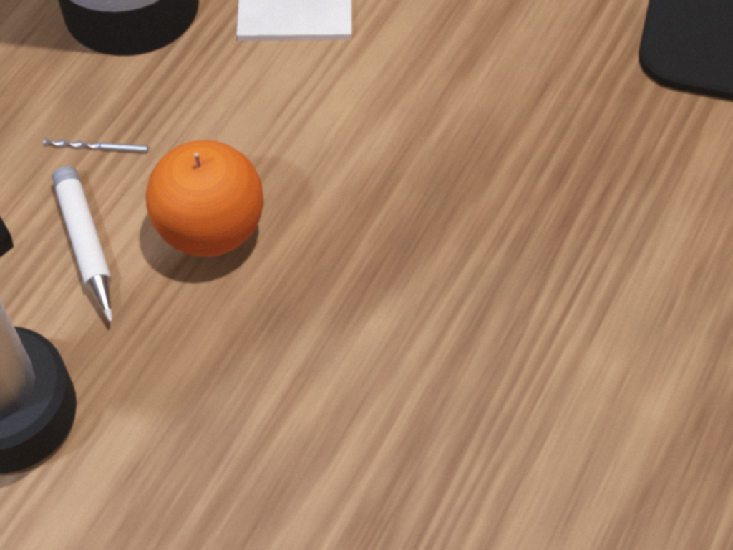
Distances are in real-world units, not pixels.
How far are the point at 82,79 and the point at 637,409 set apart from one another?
0.39 m

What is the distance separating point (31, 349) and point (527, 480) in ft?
0.86

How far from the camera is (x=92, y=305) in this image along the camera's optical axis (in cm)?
71.2

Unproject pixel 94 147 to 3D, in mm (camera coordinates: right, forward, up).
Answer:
(-163, 767, 76)

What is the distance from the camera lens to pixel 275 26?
0.81m

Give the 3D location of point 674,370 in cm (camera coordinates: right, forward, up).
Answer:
(16.5, 68.8, -5.1)

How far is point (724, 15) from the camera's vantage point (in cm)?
80.9

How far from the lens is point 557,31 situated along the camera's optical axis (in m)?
0.82

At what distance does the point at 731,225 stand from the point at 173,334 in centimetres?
32.3

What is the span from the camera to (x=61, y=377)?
2.137 ft

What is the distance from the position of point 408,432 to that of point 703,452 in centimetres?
15.2

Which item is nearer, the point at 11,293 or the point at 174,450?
the point at 174,450

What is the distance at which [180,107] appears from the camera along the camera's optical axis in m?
0.79

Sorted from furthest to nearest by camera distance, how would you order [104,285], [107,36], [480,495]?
[107,36] > [104,285] > [480,495]

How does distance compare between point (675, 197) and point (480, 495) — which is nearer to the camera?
point (480, 495)

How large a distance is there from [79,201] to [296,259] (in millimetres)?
129

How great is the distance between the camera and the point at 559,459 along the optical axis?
661 mm

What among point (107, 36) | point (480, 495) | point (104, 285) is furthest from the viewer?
point (107, 36)

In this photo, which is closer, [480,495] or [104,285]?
[480,495]

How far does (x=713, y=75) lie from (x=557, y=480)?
0.28 meters

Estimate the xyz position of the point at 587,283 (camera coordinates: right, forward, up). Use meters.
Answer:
(0.123, 0.717, -0.005)

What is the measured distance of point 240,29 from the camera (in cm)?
81.2

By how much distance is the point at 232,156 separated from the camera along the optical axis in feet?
2.29
